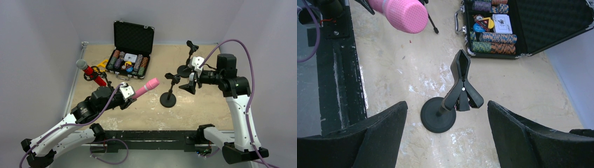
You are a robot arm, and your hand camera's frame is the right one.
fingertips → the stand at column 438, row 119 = 12.6 inches
